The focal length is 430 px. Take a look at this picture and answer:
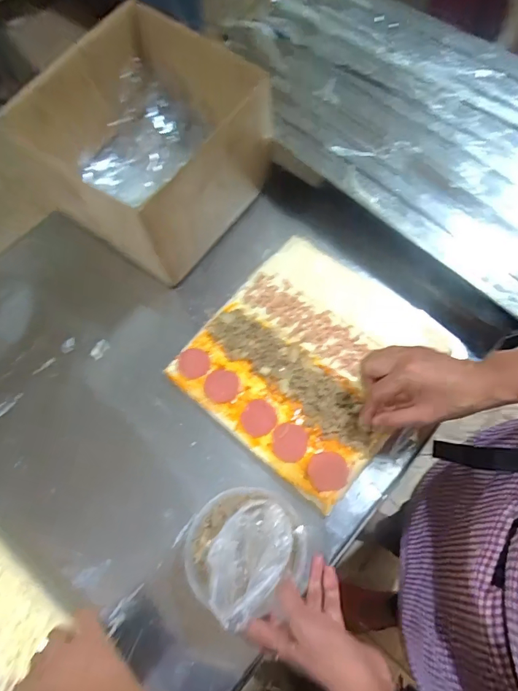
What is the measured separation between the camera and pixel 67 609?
17.10 inches

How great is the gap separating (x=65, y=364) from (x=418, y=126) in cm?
55.2

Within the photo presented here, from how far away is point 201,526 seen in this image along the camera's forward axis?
43.3cm

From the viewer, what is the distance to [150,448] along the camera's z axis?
1.720ft

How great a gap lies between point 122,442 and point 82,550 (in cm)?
12.4

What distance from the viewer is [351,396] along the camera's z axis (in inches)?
19.57

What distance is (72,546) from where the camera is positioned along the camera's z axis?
47.7 centimetres

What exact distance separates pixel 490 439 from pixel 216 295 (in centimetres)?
39.2

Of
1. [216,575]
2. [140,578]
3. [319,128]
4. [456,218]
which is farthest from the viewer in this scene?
[319,128]

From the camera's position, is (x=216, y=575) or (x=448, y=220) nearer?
(x=216, y=575)

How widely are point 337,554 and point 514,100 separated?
590mm

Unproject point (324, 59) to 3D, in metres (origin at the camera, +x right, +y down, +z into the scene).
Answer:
(0.093, -0.406, 0.625)

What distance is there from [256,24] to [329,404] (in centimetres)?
56.6

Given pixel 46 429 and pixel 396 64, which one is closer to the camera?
pixel 46 429

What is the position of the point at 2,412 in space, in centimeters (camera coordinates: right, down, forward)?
(-32.1, 8.4, 53.8)

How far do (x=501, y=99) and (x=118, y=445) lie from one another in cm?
65.1

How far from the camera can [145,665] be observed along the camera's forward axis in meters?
0.453

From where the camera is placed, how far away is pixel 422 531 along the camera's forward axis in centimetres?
59.1

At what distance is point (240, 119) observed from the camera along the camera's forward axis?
19.86 inches

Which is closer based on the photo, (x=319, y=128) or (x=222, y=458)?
(x=222, y=458)

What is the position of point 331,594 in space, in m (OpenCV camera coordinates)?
(0.068, 0.233, 0.404)

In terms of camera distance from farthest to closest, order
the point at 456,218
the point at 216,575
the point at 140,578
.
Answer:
the point at 456,218 → the point at 140,578 → the point at 216,575

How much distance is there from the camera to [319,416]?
49.1 centimetres
